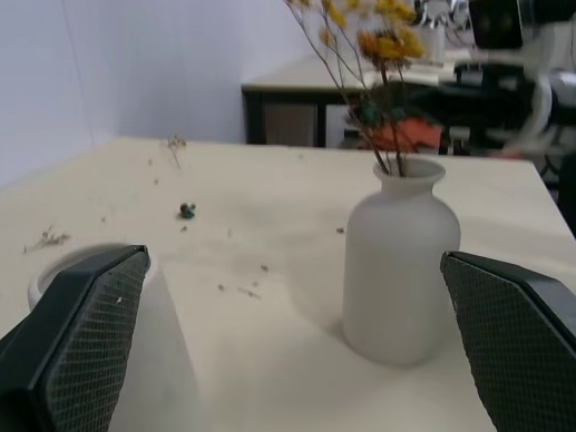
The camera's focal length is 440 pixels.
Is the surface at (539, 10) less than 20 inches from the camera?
Yes
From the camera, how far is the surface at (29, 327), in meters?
0.063 meters
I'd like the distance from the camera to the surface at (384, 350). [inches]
11.8 inches
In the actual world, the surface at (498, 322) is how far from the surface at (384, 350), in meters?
0.230 meters
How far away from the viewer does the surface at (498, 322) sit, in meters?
0.082 meters
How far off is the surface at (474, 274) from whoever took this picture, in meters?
0.092 meters
